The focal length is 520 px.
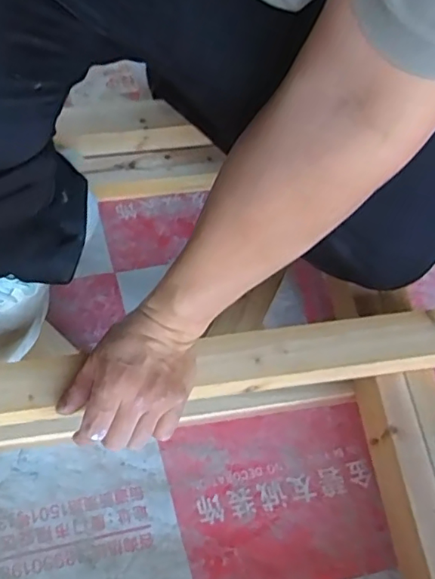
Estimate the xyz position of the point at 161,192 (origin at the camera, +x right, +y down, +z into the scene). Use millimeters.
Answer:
(-84, -126, 756)

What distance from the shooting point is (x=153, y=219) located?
735 millimetres

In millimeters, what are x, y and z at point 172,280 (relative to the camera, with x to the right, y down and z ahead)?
(-39, -3, 433)

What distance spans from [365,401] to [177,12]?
39.5 centimetres

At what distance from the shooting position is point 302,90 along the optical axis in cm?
33.4

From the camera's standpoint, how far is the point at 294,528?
1.737ft

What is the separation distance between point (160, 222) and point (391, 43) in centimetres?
48.7

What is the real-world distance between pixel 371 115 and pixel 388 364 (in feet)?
0.914

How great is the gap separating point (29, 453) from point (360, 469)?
0.364m

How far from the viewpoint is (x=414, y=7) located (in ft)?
0.857

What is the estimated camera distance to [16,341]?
0.537 metres

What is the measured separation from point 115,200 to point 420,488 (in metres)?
0.518

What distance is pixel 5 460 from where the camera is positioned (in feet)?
1.703

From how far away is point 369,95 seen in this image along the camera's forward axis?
0.305 m

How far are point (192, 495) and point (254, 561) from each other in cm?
9.0

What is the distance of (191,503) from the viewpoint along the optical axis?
527 mm

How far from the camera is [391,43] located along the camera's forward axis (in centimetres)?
27.5

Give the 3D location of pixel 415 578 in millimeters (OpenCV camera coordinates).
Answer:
(177, 265, 465)
